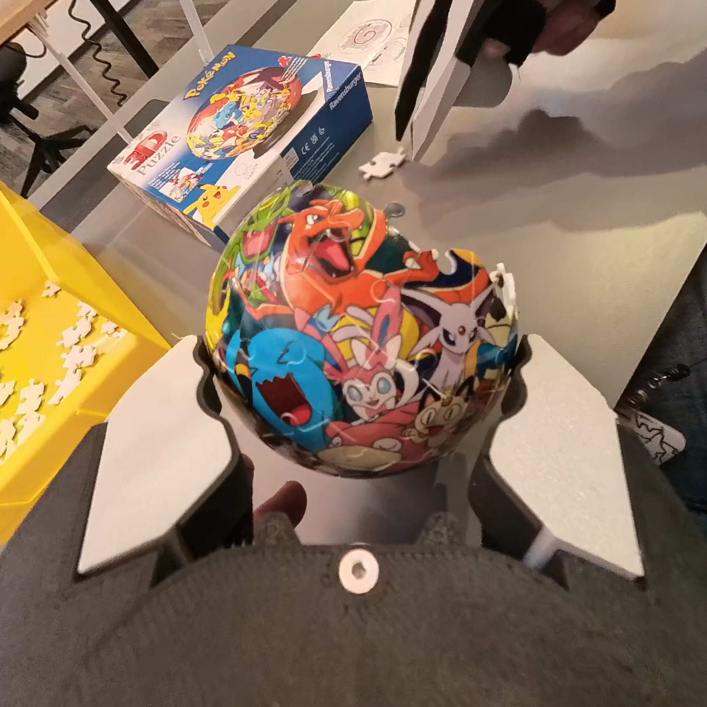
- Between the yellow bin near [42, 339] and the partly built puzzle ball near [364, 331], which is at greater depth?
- The yellow bin.
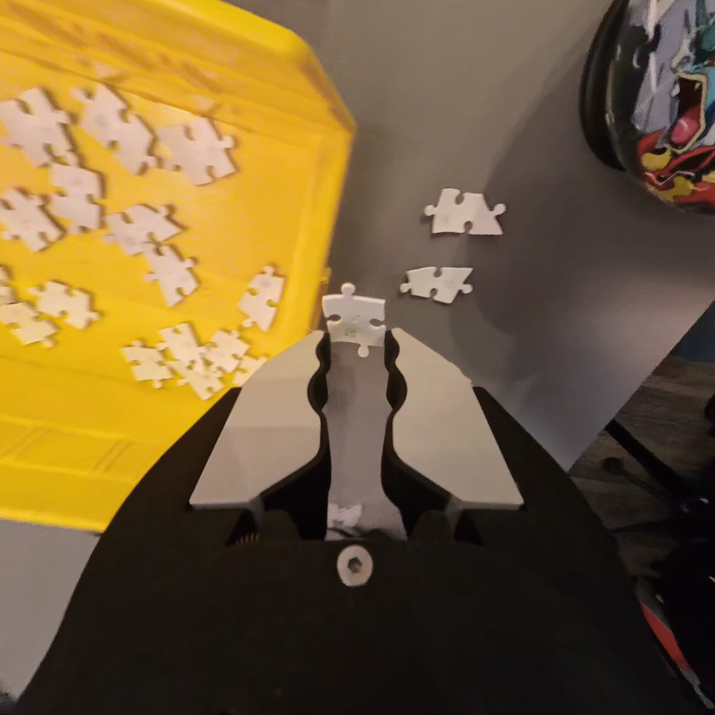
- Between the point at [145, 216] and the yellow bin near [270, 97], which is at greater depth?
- The point at [145, 216].
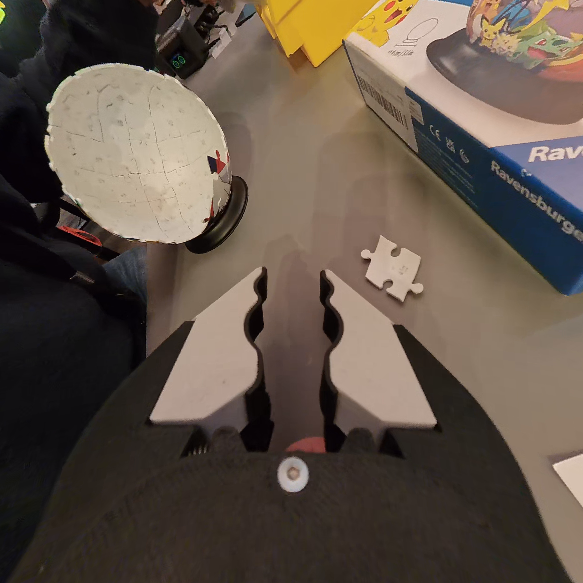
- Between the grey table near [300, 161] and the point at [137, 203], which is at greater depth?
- The point at [137, 203].
